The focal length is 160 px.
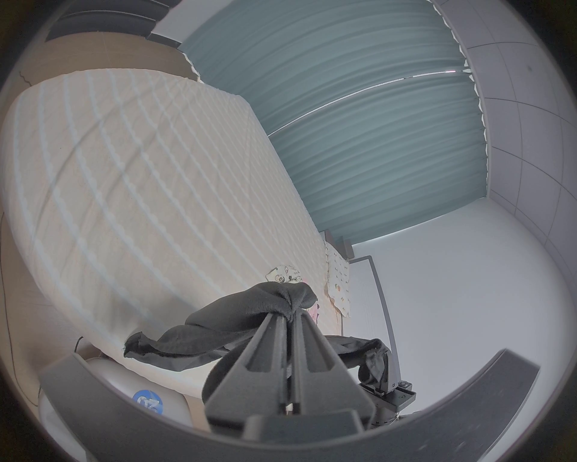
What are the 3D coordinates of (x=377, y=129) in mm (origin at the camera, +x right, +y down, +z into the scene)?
(876, -989, 1228)

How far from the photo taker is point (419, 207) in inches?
62.30

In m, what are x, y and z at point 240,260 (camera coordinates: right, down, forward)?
(-0.153, 0.097, 0.493)

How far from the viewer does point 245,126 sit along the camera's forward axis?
2.794 feet

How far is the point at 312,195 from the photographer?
5.777ft

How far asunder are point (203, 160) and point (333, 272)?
1281mm

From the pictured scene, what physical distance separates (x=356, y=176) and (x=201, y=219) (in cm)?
160.6

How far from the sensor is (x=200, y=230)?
38.7cm

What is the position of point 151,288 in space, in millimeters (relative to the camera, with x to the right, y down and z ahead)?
(-263, 112, 232)

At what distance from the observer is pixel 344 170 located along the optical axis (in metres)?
1.532

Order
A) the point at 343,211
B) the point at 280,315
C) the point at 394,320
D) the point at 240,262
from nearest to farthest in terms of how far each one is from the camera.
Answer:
1. the point at 280,315
2. the point at 240,262
3. the point at 394,320
4. the point at 343,211

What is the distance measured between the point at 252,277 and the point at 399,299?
4.590 ft

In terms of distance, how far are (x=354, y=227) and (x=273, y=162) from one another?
53.40 inches

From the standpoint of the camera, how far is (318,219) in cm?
193.8

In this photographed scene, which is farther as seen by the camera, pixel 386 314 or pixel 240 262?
pixel 386 314

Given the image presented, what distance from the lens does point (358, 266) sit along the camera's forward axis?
1689 millimetres

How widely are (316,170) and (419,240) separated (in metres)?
1.463

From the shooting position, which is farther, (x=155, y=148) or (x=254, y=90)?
(x=254, y=90)

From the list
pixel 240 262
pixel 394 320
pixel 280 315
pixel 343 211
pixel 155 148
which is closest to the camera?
pixel 280 315

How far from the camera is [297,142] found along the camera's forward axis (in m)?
1.447

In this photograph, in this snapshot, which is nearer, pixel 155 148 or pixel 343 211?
pixel 155 148

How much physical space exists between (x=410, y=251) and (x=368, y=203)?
2.454 ft

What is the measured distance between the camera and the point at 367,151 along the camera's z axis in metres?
1.374
